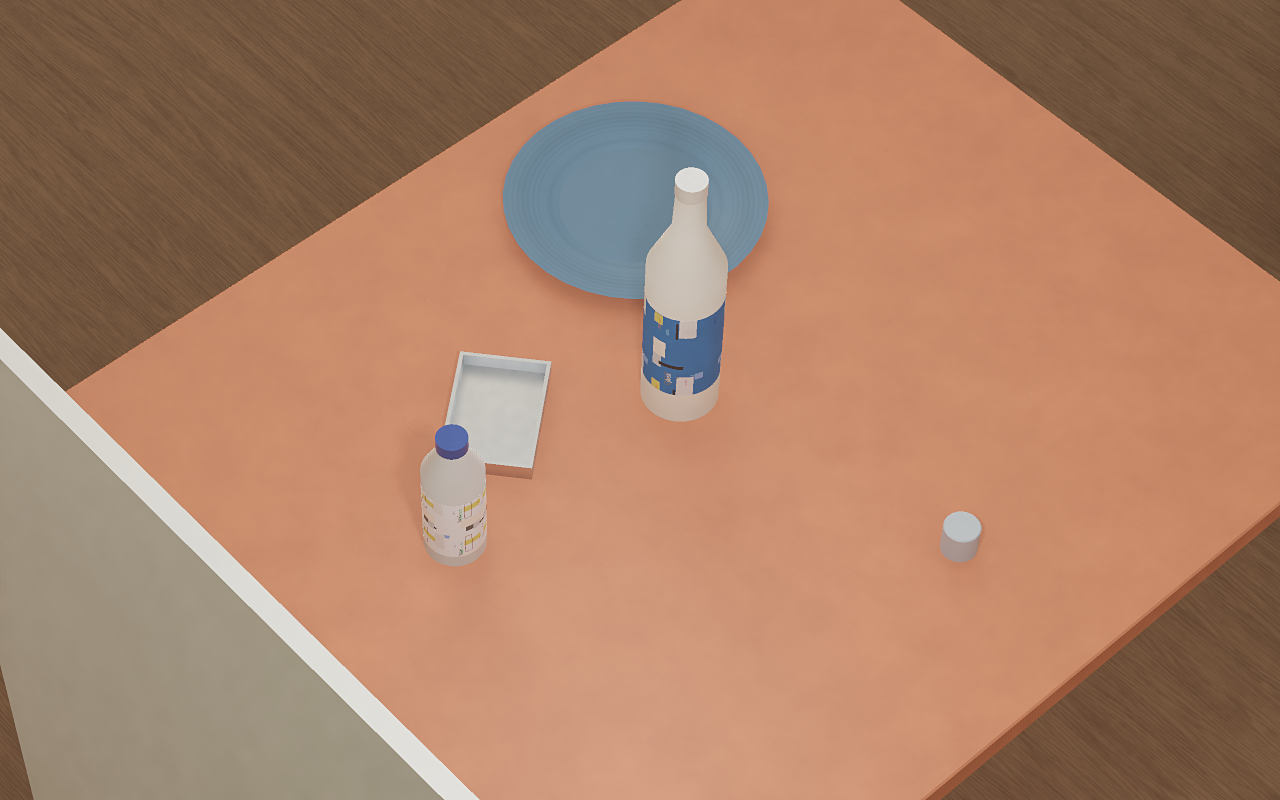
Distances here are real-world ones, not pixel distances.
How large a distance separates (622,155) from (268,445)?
50.6cm

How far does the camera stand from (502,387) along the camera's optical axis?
2.947 m

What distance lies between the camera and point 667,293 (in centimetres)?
278.9

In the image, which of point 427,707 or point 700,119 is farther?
point 700,119

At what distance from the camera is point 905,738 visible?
106.90 inches

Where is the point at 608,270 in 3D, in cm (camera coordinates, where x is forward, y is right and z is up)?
(303.3, -3.1, 12.9)

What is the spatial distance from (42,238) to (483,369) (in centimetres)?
139.7

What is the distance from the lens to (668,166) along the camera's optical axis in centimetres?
313.1

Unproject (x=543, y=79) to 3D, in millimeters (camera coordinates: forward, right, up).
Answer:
(4386, -139, 460)

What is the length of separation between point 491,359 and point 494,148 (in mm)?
293

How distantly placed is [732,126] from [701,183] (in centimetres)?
46.9

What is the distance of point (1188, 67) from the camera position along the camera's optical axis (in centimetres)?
443.5

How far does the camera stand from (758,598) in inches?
110.43

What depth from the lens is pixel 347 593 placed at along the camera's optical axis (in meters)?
2.796

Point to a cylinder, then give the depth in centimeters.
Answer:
(960, 536), 281.2 centimeters

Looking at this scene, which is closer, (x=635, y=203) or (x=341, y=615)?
(x=341, y=615)

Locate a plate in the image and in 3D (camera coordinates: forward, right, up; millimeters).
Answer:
[623,194], at (3105, -17, 209)

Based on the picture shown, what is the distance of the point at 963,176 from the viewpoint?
313.9 centimetres

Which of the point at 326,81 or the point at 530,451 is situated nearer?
the point at 530,451
